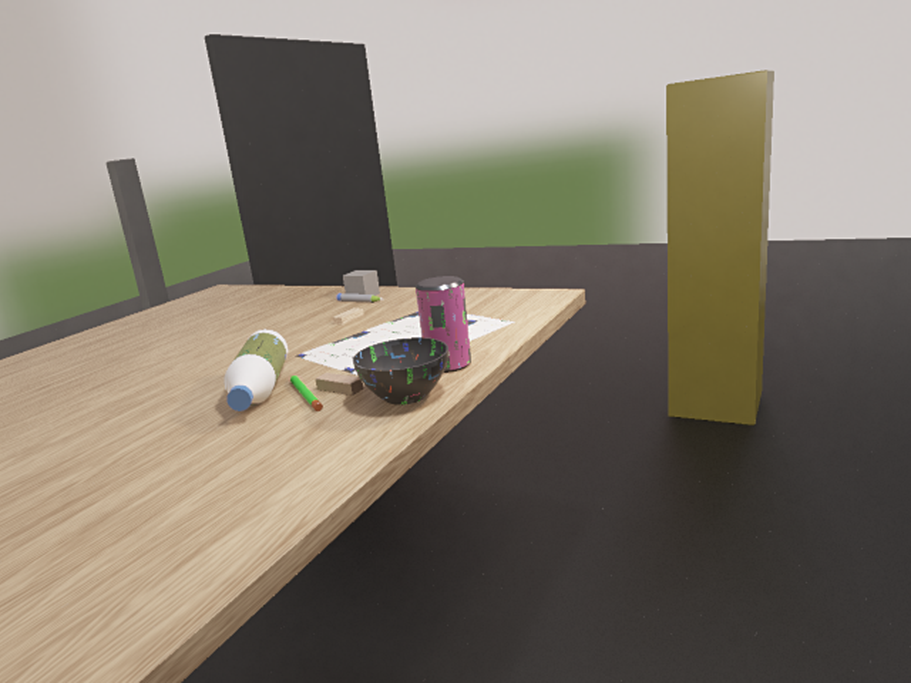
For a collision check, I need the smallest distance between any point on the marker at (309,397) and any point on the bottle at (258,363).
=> 1.6 centimetres
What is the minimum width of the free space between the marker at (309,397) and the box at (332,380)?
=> 1.3 centimetres
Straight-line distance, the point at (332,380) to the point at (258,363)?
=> 10.0 centimetres
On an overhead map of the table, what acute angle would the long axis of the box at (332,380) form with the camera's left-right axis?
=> 31 deg
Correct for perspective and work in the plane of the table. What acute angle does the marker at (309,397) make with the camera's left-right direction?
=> 62 deg
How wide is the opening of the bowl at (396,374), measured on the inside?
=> 11.7 centimetres
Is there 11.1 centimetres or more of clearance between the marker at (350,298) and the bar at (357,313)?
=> nope
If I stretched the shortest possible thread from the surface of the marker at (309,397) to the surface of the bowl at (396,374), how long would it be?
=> 5.8 centimetres
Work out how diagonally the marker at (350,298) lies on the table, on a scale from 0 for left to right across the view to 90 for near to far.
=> 30 deg
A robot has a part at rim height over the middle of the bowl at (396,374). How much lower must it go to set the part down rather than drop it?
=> 5.2 centimetres
